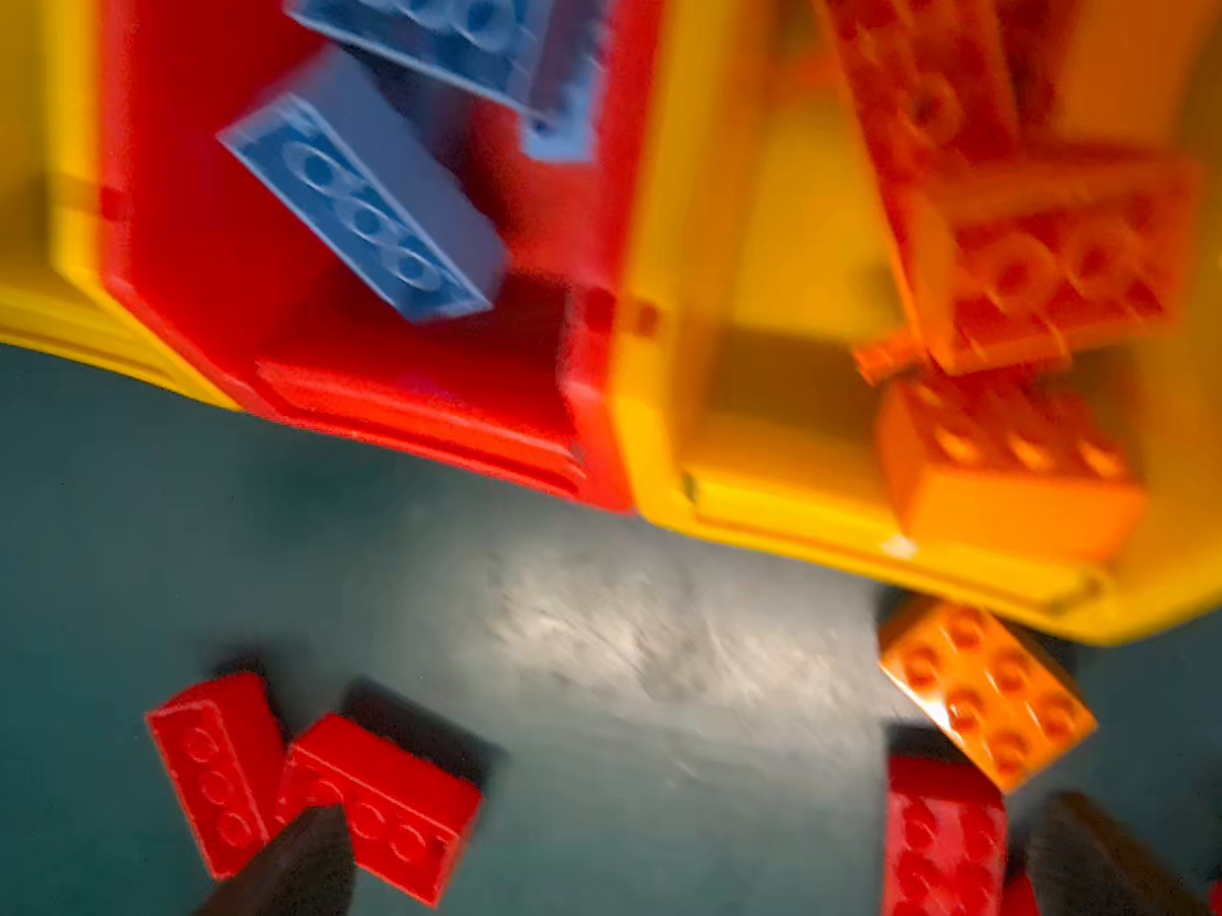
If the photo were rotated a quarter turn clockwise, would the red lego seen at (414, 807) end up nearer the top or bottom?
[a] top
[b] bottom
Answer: a
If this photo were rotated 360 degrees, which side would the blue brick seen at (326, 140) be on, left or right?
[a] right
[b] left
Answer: b
